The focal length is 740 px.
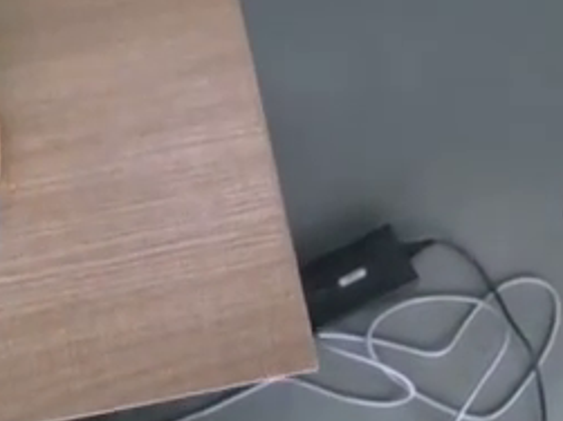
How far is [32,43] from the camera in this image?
40.9 centimetres

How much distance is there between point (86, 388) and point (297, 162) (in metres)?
0.843

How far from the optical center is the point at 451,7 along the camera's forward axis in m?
1.248

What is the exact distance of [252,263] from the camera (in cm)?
39.1

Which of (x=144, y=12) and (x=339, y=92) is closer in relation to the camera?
(x=144, y=12)

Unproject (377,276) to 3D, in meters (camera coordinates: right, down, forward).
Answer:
(0.143, 0.100, 1.127)

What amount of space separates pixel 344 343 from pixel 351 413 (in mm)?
103

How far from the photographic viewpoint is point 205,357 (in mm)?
378

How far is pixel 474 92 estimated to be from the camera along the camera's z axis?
1216 millimetres

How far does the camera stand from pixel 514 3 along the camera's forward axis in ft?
4.108

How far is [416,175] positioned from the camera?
1.183 m

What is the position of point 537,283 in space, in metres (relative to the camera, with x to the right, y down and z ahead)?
(0.385, 0.111, 1.150)

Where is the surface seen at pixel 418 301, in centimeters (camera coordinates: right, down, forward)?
(20.7, 13.9, 114.3)

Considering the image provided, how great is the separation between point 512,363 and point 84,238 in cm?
89.5

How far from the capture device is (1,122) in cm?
39.9

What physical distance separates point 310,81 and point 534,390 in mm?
588

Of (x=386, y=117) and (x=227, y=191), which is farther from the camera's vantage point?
(x=386, y=117)

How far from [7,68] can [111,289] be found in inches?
5.49

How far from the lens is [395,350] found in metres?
1.127

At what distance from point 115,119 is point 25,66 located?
0.060 metres

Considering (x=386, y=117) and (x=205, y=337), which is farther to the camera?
(x=386, y=117)
